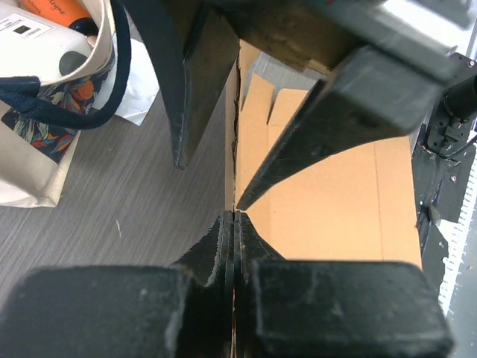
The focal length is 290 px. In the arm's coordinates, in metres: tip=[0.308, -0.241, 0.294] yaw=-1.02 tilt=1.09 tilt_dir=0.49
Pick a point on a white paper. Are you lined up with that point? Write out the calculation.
White paper: at (143, 86)
Going straight down, the gripper lands at: (212, 233)
Gap right in the image ≈ -0.107 m
Gap up in the image ≈ 0.216 m
Image right, in the arm's axes = (cos(yaw), sin(yaw)) = (cos(-1.02), sin(-1.02)) = (0.523, -0.852)
Image up, in the arm's axes = (-sin(yaw), cos(yaw)) = (0.852, 0.523)
Move = gap right * image right + gap up * image up = -0.107 * (0.523, -0.852) + 0.216 * (0.852, 0.523) = (0.128, 0.204) m
Goal = tip + move = (0.308, -0.241) + (0.128, 0.204) = (0.436, -0.037) m
Length of the move = sqrt(0.128^2 + 0.204^2) = 0.241 m
Lined up (within 0.02 m)? 0.241 >= 0.02, so no
